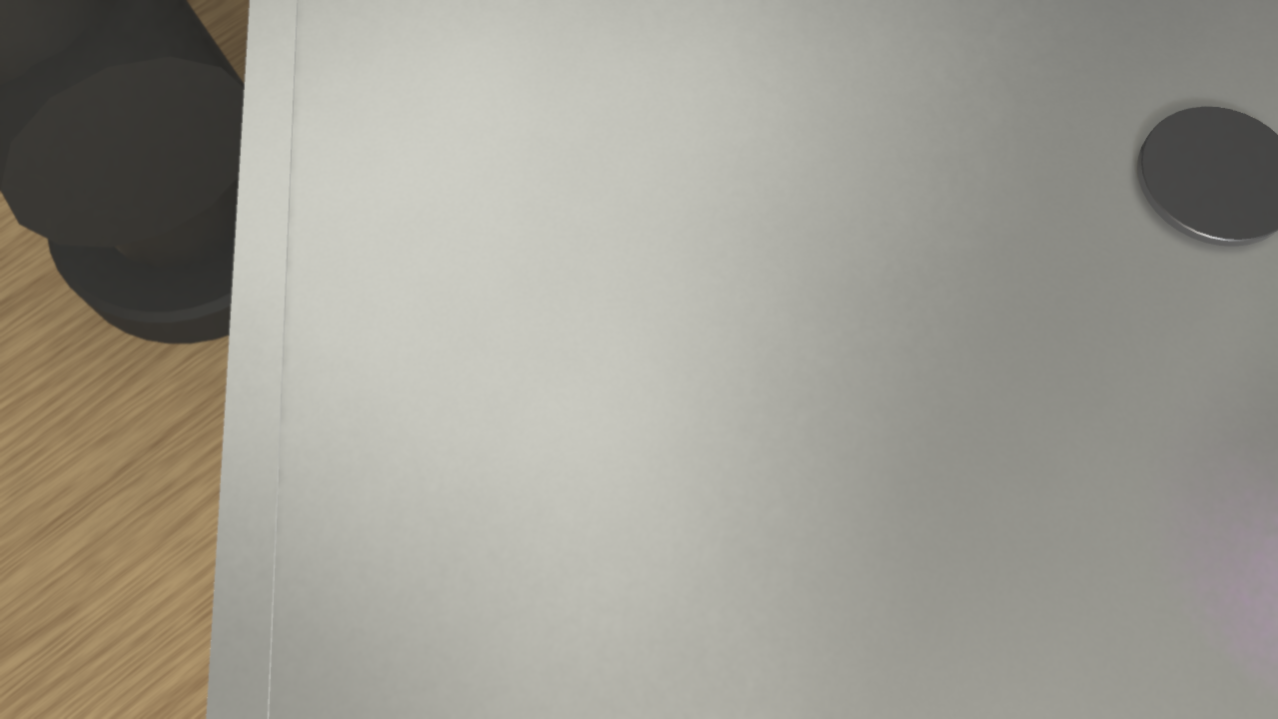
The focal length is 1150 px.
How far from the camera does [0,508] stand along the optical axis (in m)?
0.58

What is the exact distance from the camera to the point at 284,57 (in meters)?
0.20

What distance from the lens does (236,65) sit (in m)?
0.68

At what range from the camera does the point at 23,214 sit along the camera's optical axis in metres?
0.47

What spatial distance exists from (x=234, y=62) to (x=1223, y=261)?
0.62m

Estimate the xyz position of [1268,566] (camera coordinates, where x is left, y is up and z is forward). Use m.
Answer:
(-0.088, -0.029, 0.161)

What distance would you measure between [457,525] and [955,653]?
0.234 ft

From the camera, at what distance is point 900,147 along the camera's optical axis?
0.620ft

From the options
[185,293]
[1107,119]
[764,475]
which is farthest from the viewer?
[185,293]

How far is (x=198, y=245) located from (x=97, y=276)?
5.7cm

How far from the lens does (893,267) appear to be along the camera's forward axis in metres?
0.18

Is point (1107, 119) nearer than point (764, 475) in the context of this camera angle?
No

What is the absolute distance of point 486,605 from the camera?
0.16 metres

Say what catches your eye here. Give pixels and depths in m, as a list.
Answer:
- coin [1212, 175]: 0.184 m

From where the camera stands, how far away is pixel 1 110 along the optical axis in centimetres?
44.4

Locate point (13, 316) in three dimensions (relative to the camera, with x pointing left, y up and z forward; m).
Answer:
(0.337, 0.023, 0.621)

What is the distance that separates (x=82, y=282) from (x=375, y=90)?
0.46 meters

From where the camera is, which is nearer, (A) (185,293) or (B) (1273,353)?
(B) (1273,353)
